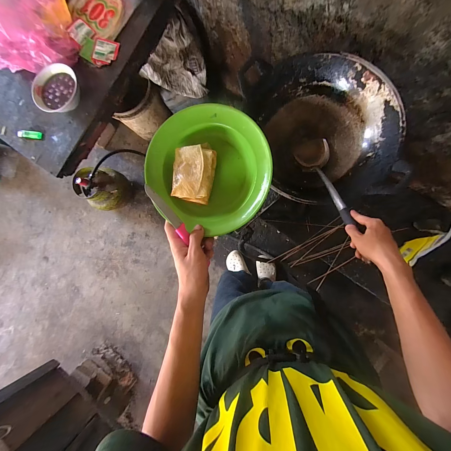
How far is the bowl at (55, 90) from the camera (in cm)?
75.7
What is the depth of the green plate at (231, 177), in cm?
39.3
